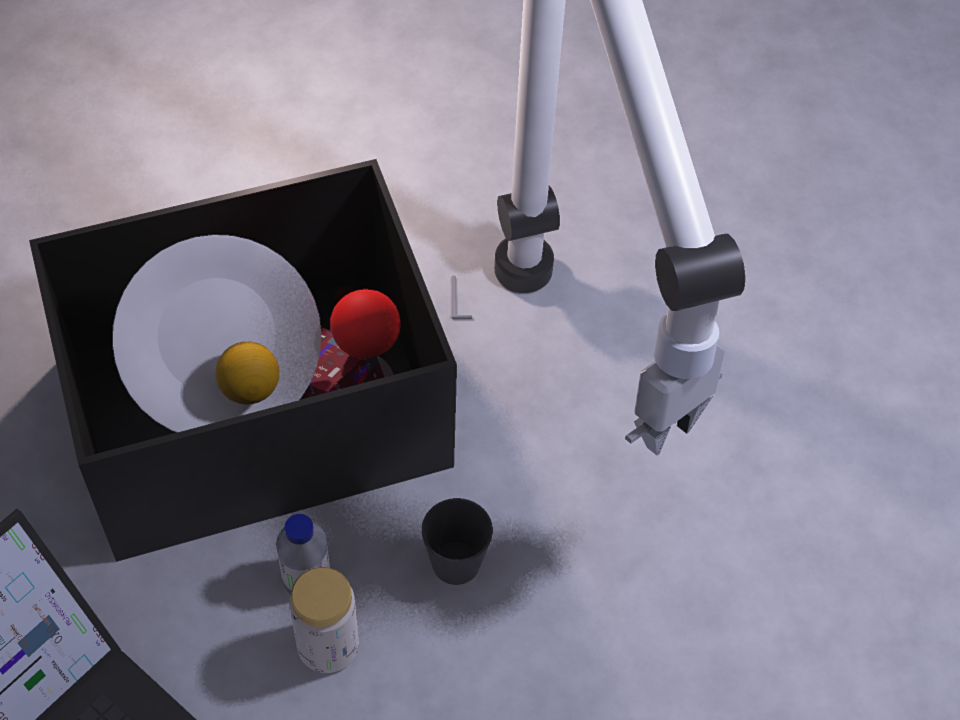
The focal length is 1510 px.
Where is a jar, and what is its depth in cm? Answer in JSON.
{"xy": [324, 619], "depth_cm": 152.1}
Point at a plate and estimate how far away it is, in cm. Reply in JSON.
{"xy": [207, 319], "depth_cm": 166.6}
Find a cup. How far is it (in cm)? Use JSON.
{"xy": [456, 539], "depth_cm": 171.5}
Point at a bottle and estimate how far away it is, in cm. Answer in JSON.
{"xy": [300, 548], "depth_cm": 159.7}
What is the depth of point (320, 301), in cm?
190.1
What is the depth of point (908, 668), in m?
1.654
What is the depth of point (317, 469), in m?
1.677
